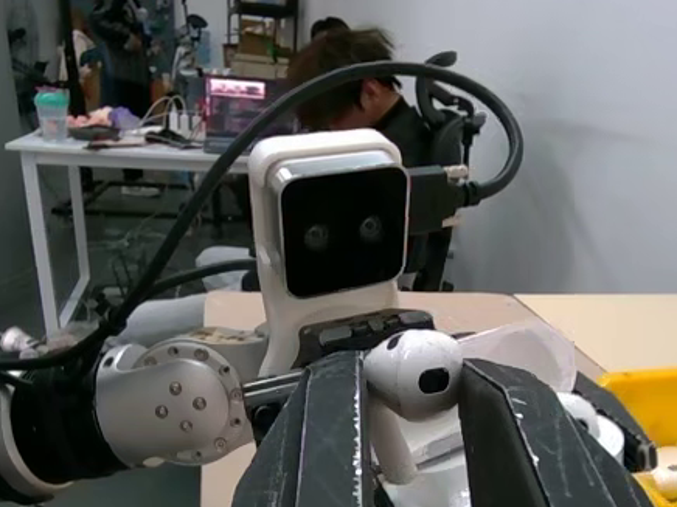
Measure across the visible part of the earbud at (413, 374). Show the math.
Real size ≈ 1.4 cm
Edge pixels: (413, 331), (413, 419)
Size in the image = 419 - 331 = 88 px
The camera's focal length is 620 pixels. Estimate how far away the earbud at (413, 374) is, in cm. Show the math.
Distance = focal length × real size / size in the image = 620 × 1.4 / 88 = 9.9 cm
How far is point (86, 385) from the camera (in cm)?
26.5
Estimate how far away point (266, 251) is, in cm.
19.6
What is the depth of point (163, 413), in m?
0.262
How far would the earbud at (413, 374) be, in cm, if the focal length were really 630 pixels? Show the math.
Distance = focal length × real size / size in the image = 630 × 1.4 / 88 = 10.0 cm
